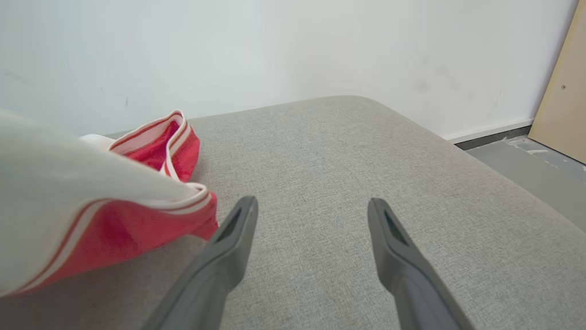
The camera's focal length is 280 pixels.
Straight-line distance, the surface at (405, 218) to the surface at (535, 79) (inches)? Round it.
Roughly 38 inches.
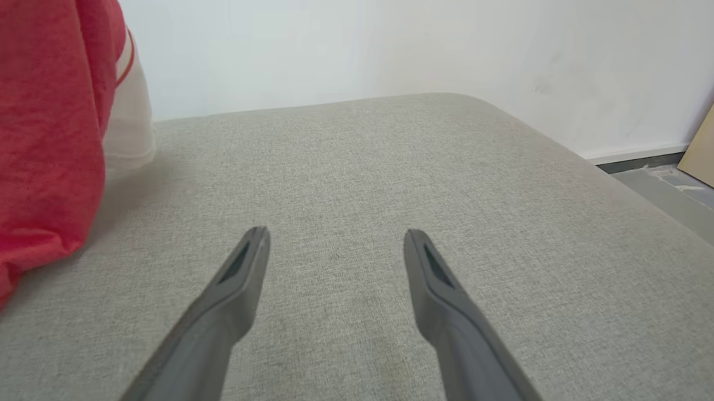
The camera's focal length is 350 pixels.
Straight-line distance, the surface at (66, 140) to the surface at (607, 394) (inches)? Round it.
Roughly 12 inches.
